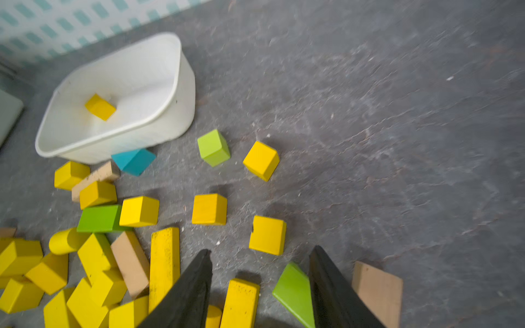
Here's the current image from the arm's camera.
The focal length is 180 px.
> With y growing downward, would a filter keeping objects whose y is smaller than the y of the yellow cube at (210, 205) keep the yellow block at (239, 312)?
no
> Cropping slivers off the image's lower edge, which object is lost sooner, the green block at (214, 149) or the yellow cube at (210, 205)?
the yellow cube
